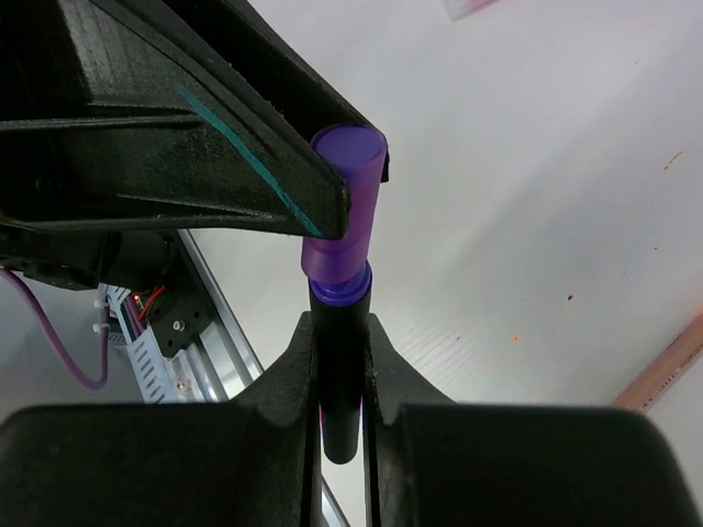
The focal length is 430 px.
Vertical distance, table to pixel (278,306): 0 millimeters
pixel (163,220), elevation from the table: 226 millimeters
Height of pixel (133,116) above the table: 240 millimeters
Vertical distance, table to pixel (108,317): 0 millimeters
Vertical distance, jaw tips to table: 153 millimeters
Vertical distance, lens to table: 282 millimeters
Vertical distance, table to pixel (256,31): 224 millimeters
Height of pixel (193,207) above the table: 223 millimeters
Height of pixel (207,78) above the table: 239 millimeters
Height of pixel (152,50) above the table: 245 millimeters
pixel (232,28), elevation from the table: 227 millimeters
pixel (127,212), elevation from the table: 229 millimeters
